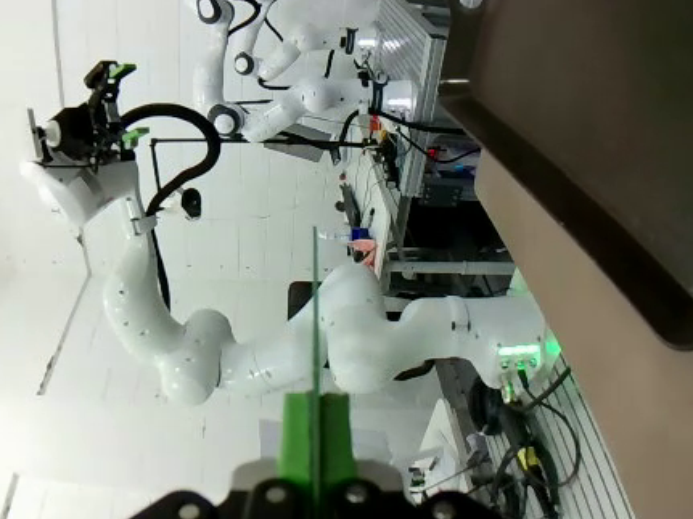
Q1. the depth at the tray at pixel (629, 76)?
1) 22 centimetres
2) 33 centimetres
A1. 2) 33 centimetres

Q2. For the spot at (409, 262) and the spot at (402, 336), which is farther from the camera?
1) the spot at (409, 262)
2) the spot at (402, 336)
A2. 1) the spot at (409, 262)

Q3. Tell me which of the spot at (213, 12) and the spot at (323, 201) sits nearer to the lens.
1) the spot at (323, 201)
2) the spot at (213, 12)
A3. 2) the spot at (213, 12)

